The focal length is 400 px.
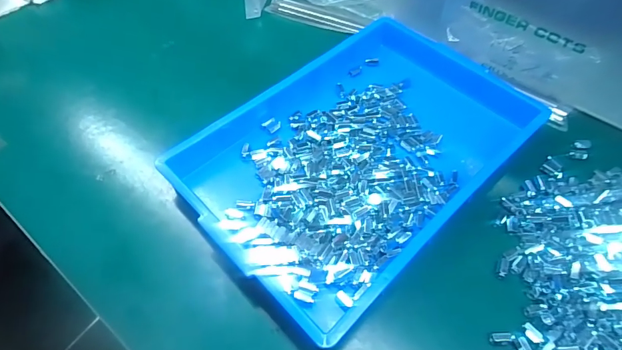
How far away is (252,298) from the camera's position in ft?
1.365

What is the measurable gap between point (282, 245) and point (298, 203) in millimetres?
52

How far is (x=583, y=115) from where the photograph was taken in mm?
552

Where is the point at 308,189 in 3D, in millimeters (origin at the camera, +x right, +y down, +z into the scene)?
(-3, 17, 467)

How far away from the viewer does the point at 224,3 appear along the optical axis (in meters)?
0.811

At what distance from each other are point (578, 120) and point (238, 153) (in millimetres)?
474

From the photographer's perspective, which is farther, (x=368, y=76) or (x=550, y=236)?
(x=368, y=76)

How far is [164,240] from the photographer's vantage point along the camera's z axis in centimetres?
46.0

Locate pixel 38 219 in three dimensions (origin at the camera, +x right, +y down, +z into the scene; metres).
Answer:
(-0.319, 0.052, 0.468)

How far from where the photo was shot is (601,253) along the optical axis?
0.402 metres

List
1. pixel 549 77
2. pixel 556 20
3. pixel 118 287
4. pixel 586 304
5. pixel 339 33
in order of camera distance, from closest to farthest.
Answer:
1. pixel 586 304
2. pixel 118 287
3. pixel 556 20
4. pixel 549 77
5. pixel 339 33

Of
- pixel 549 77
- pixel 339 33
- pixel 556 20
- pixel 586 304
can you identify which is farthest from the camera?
pixel 339 33

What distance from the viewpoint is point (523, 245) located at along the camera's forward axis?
449mm

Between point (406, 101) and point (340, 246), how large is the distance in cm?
24.9

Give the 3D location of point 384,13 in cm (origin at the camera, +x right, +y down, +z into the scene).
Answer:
(11.9, -26.1, 63.9)

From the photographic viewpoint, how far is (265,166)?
0.504m

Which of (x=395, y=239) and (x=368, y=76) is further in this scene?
(x=368, y=76)

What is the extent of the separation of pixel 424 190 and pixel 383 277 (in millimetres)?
139

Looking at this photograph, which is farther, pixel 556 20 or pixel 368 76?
pixel 368 76

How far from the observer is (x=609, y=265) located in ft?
1.305

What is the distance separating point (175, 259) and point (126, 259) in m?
0.054

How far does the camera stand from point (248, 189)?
1.592 feet

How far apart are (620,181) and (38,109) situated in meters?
0.790
